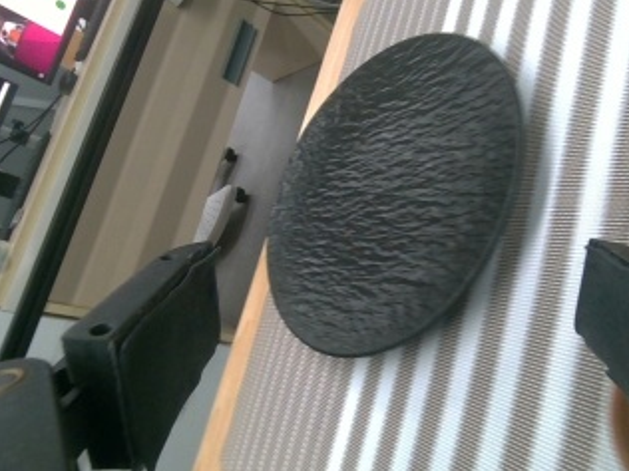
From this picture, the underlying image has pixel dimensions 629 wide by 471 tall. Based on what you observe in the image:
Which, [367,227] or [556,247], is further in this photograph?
[367,227]

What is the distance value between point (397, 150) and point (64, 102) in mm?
1373

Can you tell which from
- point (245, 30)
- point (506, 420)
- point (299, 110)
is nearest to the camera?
point (506, 420)

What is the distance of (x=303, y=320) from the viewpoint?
0.275m

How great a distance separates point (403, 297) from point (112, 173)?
1159mm

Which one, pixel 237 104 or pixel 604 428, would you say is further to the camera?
pixel 237 104

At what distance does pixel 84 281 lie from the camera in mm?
1180

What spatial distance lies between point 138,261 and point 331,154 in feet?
3.518

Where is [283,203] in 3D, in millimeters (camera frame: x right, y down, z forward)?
(-23, -25, 339)

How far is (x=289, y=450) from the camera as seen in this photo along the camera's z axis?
0.916 ft

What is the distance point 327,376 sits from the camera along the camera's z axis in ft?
0.895

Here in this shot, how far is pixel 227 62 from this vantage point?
1.369 metres

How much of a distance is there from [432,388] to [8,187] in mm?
1632

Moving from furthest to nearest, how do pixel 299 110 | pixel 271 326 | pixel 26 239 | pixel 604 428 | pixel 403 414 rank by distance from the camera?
pixel 299 110 > pixel 26 239 > pixel 271 326 > pixel 403 414 > pixel 604 428

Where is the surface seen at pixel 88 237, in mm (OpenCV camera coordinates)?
(-591, 5, 1181)

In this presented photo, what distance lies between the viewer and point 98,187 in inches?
46.65

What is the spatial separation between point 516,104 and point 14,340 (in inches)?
37.76

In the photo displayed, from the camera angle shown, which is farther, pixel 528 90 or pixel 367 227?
pixel 367 227

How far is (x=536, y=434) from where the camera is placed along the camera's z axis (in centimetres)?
16.6

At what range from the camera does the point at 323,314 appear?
26.7cm

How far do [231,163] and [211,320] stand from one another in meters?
2.058

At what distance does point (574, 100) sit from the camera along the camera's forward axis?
19.7 centimetres

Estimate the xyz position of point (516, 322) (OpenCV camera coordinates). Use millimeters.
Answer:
(91, 39, 186)
